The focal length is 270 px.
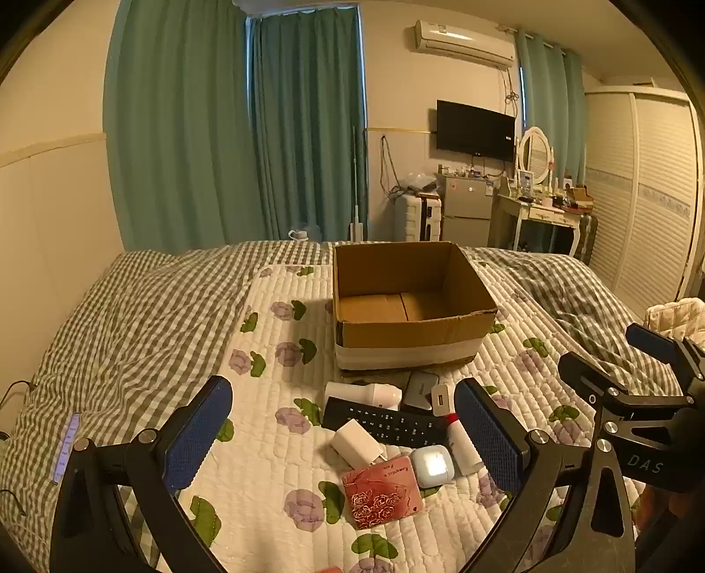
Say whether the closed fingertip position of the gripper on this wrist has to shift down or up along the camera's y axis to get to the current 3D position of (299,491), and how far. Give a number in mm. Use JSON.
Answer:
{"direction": "down", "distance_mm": 157}

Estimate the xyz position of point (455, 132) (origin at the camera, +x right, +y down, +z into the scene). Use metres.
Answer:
(0.909, -1.359, 1.723)

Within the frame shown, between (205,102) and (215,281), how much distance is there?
1.363m

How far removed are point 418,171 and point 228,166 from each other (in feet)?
4.783

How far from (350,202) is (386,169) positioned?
1.404 feet

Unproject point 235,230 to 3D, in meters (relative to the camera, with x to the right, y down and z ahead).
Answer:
(-0.728, -0.490, 1.716)

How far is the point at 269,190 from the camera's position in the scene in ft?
6.974

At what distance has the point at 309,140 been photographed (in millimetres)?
1954

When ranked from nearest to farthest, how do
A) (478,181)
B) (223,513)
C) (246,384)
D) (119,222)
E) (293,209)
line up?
(223,513)
(246,384)
(119,222)
(478,181)
(293,209)

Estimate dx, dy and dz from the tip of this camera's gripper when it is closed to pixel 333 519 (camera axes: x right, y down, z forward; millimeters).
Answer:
(-8, 179, 74)

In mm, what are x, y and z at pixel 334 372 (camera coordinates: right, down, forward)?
(-11, 102, 388)

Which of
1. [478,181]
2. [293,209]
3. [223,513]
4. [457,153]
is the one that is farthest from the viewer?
[293,209]

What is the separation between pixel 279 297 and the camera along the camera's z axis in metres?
0.496

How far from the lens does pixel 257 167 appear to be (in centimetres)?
200.6

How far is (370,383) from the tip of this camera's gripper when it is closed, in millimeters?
258

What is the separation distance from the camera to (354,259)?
0.460 metres

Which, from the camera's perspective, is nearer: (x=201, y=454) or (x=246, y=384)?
(x=201, y=454)

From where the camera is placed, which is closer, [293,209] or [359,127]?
[359,127]

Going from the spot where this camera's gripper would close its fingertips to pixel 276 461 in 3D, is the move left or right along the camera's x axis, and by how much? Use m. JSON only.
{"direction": "left", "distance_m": 0.069}

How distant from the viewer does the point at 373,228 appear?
2.281 metres

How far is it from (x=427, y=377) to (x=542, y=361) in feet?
0.632

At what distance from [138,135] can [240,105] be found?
1148 millimetres

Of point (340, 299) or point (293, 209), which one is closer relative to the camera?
point (340, 299)

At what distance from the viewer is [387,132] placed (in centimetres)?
185.8

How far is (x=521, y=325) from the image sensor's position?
0.393 metres

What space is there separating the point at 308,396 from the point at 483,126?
2362 millimetres

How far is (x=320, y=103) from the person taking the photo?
5.812ft
